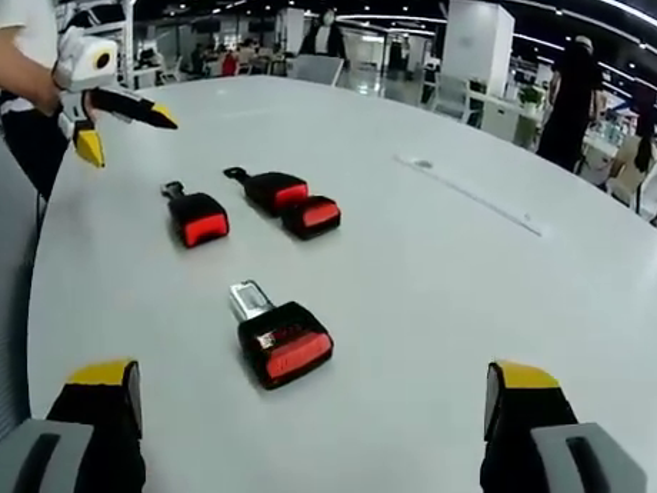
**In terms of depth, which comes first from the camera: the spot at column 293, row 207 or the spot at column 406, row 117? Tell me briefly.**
The spot at column 293, row 207 is closest.

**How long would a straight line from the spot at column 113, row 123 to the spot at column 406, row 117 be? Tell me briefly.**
My estimate is 909 mm.

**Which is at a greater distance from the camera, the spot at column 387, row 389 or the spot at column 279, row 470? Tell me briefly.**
The spot at column 387, row 389 is the more distant one.

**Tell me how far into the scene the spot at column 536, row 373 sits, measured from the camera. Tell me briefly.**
About 83 mm.

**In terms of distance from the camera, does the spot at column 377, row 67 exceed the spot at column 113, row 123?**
yes

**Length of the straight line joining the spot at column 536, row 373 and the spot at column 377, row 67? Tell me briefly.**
I get 5936 mm.

